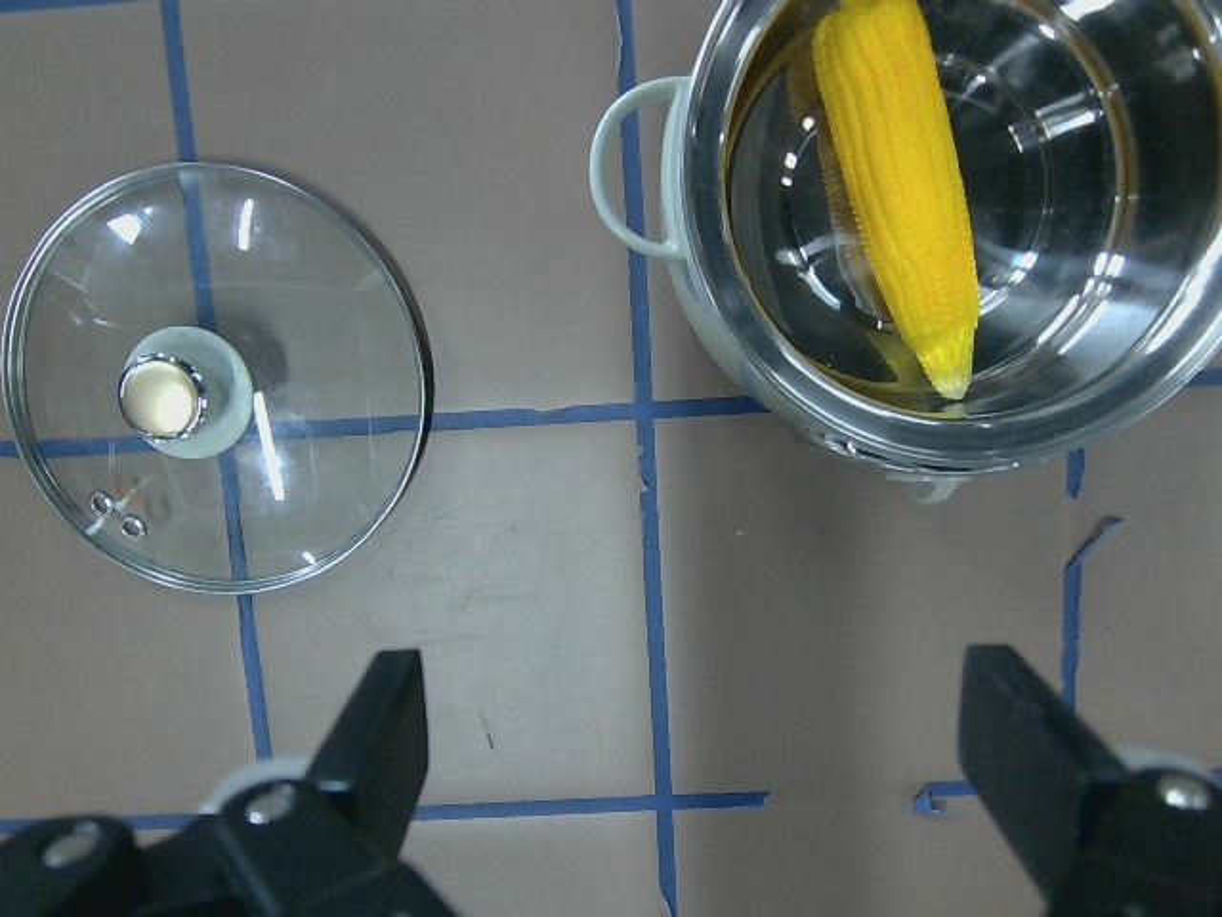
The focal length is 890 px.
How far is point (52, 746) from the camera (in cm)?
53.7
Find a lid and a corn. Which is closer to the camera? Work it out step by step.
Lid: at (308, 287), depth ≈ 49.0 cm
Corn: at (898, 182), depth ≈ 39.2 cm
Depths: 39.2 < 49.0
Closer to the camera: corn
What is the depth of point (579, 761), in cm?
53.3
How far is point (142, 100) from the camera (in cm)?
47.5
